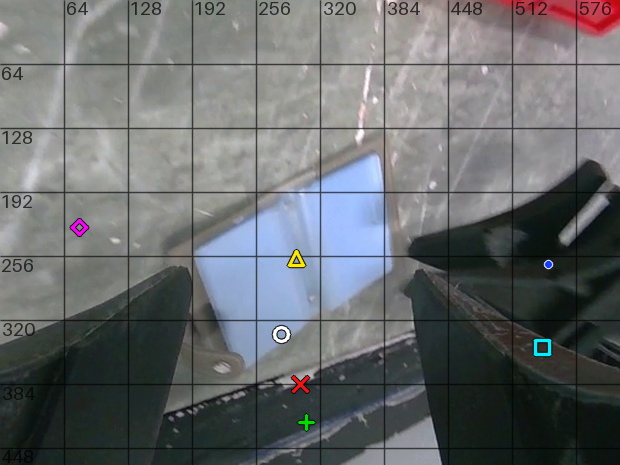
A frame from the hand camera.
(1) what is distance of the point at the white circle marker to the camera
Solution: 31.1 centimetres
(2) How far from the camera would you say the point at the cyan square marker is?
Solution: 8.9 centimetres
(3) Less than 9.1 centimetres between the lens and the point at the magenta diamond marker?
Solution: No
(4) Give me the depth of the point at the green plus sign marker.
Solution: 37.8 centimetres
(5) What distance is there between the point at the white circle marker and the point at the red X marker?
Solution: 6.8 centimetres
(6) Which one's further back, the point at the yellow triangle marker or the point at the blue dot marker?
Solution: The point at the yellow triangle marker
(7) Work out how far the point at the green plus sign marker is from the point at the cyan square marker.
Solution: 32.0 centimetres
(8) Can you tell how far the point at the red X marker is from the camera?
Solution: 35.9 centimetres
